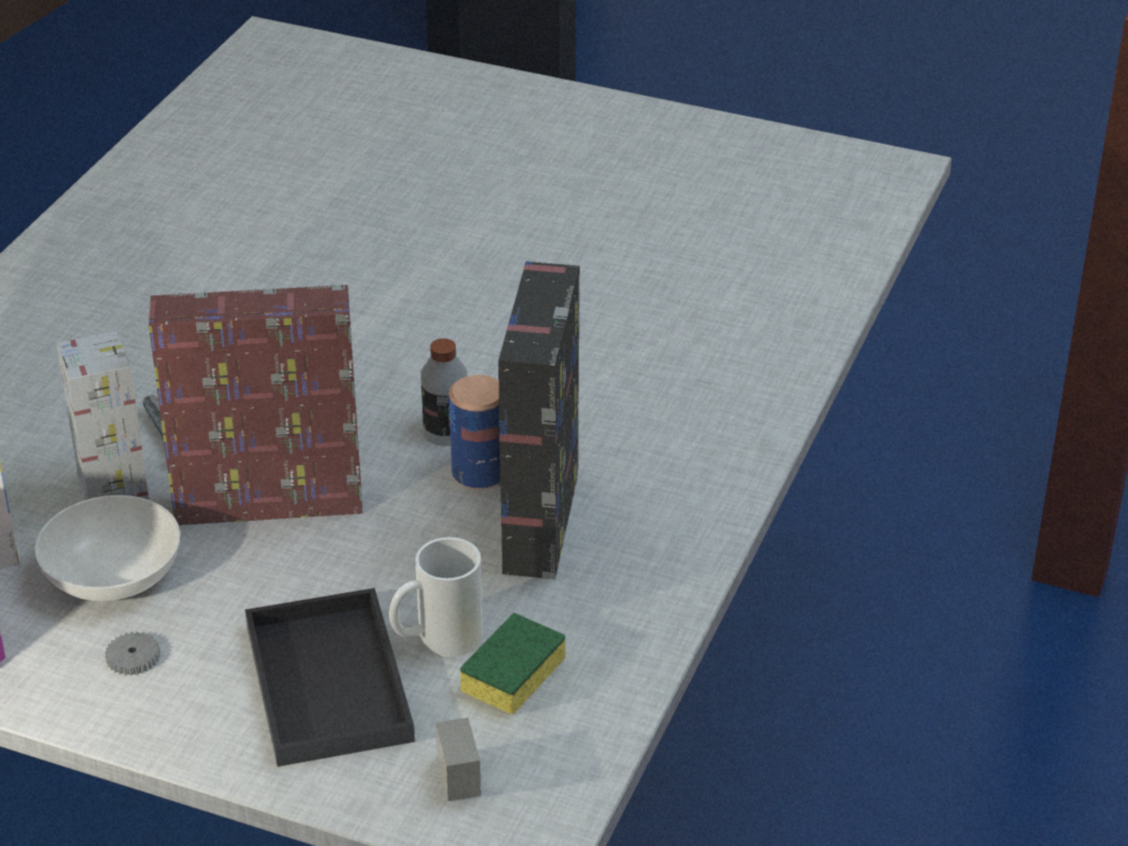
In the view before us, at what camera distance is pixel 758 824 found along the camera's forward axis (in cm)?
355.5

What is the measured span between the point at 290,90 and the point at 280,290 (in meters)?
0.961

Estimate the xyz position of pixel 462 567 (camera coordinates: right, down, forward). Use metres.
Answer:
(-0.107, 0.153, 2.483)

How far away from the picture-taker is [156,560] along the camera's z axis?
2587 millimetres

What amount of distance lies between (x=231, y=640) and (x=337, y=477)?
0.237m

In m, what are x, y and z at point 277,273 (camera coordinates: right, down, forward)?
(-0.372, -0.195, 3.046)

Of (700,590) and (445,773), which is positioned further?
(700,590)

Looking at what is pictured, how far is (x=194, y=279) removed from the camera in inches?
119.42

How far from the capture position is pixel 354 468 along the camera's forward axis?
2.621 m

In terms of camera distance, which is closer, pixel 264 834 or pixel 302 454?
pixel 302 454

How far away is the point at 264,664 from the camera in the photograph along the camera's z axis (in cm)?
246.5

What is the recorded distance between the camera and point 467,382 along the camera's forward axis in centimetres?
265.8

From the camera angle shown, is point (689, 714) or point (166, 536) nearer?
point (166, 536)

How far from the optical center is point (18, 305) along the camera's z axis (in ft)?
9.796

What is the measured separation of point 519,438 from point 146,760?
0.505 m

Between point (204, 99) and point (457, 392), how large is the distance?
0.960 metres

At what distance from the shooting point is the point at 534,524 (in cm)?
253.1
